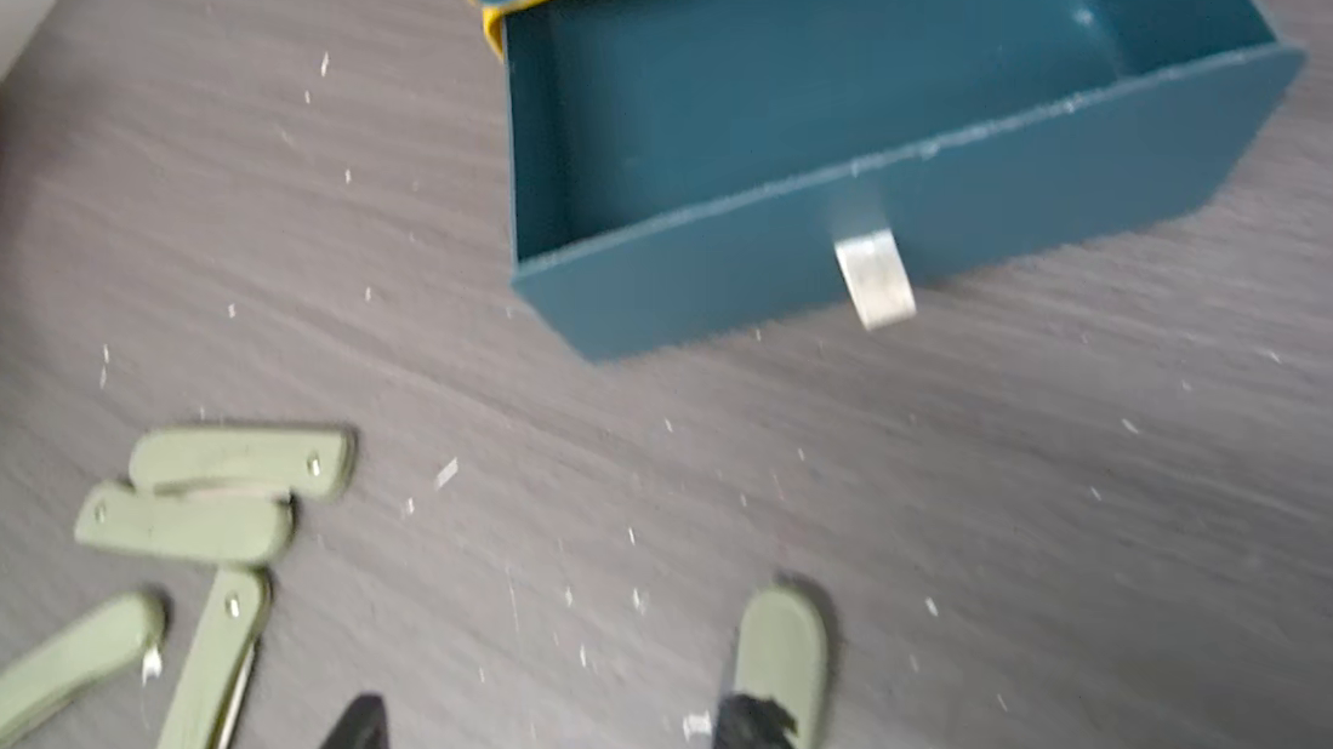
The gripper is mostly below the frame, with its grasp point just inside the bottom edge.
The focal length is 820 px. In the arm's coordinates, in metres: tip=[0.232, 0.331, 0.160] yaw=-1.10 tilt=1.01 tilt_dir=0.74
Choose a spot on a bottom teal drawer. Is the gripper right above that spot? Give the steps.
Bottom teal drawer: pixel (973, 53)
Spot straight below the gripper: (792, 738)
Offset right in the picture: about 0.080 m
Offset up in the picture: about 0.186 m
Picture right, in the arm's axes = (cos(yaw), sin(yaw)) = (cos(-1.10), sin(-1.10)) = (0.454, -0.891)
Picture up, in the arm's axes = (-sin(yaw), cos(yaw)) = (0.891, 0.454)
Move = offset right * picture right + offset up * picture up = 0.080 * (0.454, -0.891) + 0.186 * (0.891, 0.454) = (0.202, 0.013) m
New position = tip + move = (0.232, 0.331) + (0.202, 0.013) = (0.434, 0.344) m
Distance to move = sqrt(0.202^2 + 0.013^2) = 0.202 m
Lined up (within 0.02 m)? 0.202 >= 0.02, so no
